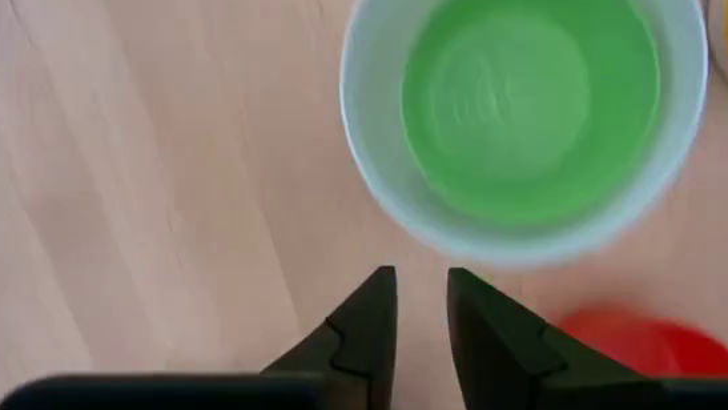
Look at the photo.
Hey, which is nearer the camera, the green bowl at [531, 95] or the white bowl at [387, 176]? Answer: white bowl
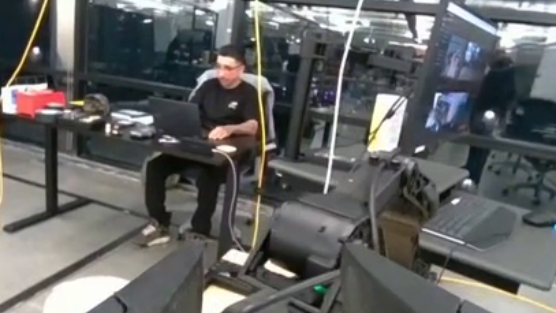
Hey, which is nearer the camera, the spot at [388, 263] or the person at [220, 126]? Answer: spot at [388, 263]
